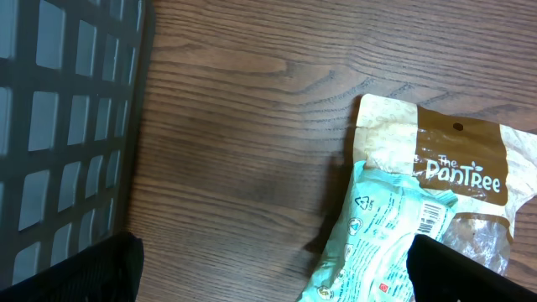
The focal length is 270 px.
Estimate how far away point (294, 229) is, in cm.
24.0
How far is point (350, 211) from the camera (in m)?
0.182
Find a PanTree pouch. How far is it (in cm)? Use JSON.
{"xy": [466, 155], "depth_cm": 19.6}
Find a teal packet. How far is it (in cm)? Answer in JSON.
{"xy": [390, 212], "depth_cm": 18.0}
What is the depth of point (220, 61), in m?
0.229
